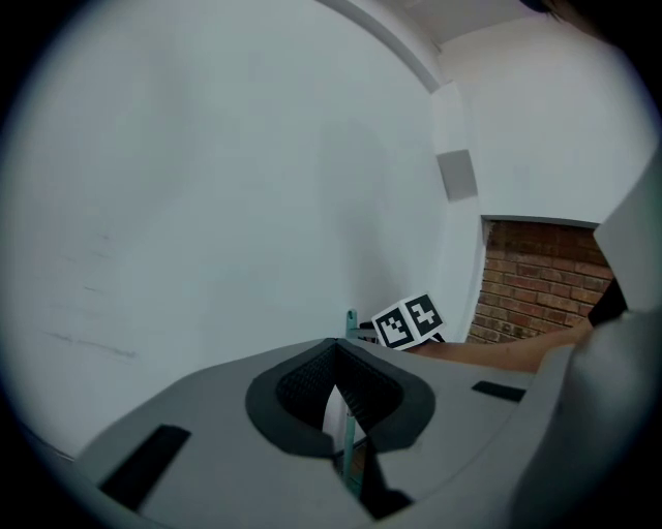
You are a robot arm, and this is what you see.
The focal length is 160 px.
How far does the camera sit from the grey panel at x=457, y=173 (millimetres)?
From the viewpoint of this photo, the grey panel at x=457, y=173 is 494mm away.
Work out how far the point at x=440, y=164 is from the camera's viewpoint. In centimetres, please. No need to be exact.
Looking through the camera, the point at x=440, y=164 is about 52cm away.
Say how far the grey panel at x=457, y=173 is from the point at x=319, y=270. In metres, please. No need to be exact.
The distance separating the grey panel at x=457, y=173 and the point at x=319, y=270 is roughly 0.70m.
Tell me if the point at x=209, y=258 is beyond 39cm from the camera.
nope
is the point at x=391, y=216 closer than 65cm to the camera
yep
